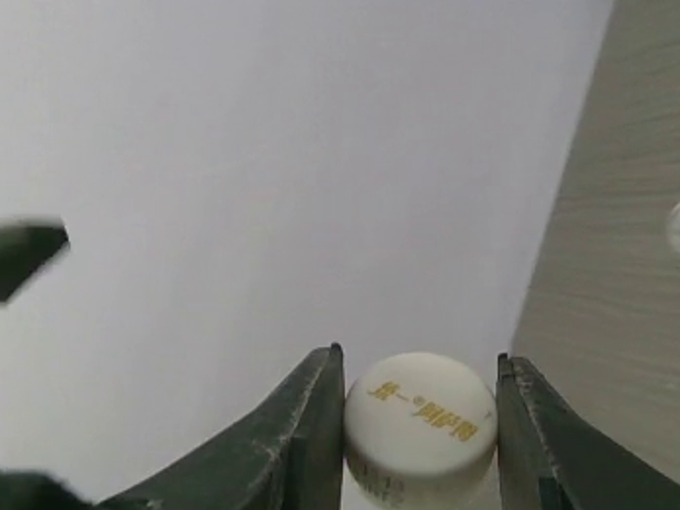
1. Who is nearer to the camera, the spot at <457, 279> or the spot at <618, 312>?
The spot at <618, 312>
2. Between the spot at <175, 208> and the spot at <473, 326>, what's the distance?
Approximately 35.6 centimetres
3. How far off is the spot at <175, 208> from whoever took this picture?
Approximately 80.3 centimetres
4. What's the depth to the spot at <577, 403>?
Approximately 67.3 centimetres
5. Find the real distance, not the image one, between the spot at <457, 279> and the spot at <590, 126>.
Approximately 22.7 centimetres
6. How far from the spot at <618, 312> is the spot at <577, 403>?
Approximately 9.1 centimetres
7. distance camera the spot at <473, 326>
Approximately 88.8 centimetres
